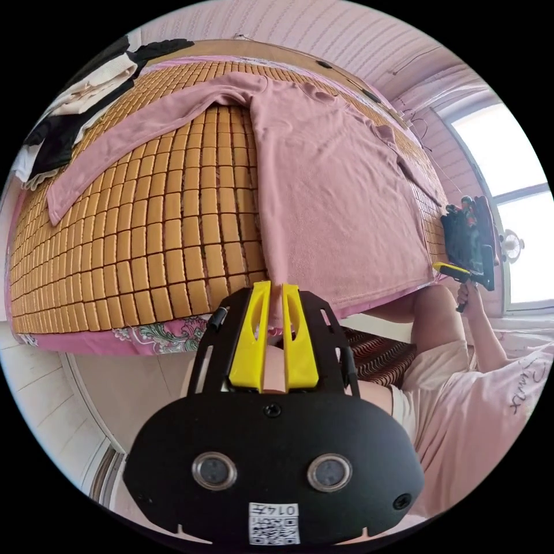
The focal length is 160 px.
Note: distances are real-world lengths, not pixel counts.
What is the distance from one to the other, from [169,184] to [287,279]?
19.7 cm

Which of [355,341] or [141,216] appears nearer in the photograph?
[141,216]

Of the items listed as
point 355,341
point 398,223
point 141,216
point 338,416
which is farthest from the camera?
point 355,341

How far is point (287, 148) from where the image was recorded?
0.211m

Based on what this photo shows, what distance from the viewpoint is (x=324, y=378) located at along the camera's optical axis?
0.061 meters

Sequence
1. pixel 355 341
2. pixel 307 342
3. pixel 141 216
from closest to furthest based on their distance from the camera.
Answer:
pixel 307 342 < pixel 141 216 < pixel 355 341

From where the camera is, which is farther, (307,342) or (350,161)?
(350,161)

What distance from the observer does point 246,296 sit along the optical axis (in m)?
0.105

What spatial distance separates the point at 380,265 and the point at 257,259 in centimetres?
21.9

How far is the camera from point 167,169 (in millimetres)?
156

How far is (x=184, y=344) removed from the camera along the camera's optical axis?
178 millimetres

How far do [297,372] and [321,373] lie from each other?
0.034 ft

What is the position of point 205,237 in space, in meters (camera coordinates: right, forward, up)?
(-0.085, 0.171, 0.050)

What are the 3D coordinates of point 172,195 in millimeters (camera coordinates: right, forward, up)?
(-132, 159, 106)

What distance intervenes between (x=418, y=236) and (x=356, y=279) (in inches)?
11.28

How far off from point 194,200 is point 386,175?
1.407ft

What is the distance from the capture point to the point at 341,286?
0.225 metres

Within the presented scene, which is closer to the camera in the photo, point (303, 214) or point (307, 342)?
point (307, 342)

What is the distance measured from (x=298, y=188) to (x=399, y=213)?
270 millimetres

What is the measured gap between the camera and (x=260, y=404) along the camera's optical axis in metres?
0.047

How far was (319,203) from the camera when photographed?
0.223 m

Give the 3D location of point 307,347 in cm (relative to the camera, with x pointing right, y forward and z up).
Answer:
(1.4, 7.5, -3.2)

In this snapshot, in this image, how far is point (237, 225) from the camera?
0.614ft
